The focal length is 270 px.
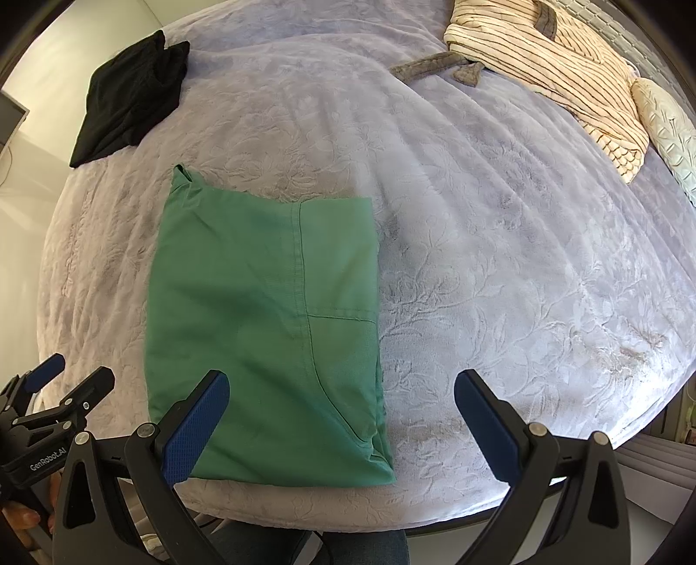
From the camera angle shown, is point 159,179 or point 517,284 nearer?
point 517,284

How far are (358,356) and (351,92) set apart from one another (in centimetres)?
35.4

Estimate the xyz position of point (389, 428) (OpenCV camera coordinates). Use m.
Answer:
(0.044, 0.122, 0.218)

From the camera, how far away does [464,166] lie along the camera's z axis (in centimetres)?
26.9

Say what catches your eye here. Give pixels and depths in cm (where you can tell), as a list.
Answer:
- black clothes (130, 104)
- green garment (265, 313): 26.0 cm

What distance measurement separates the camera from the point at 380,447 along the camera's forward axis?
0.696 ft

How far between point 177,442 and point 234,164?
35.2 centimetres

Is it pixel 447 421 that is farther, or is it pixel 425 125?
pixel 425 125

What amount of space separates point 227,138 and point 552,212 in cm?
45.5

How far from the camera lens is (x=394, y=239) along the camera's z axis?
0.870 ft

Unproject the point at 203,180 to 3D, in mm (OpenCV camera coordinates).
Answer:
(-185, -152, 301)

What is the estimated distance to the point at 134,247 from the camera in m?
0.332

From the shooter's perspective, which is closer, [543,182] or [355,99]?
[543,182]

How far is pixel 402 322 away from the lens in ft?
0.792

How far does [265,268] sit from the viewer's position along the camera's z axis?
0.267 meters

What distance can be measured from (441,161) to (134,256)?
46.2 cm

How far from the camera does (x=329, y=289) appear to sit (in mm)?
255

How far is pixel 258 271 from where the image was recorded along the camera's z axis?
0.267m
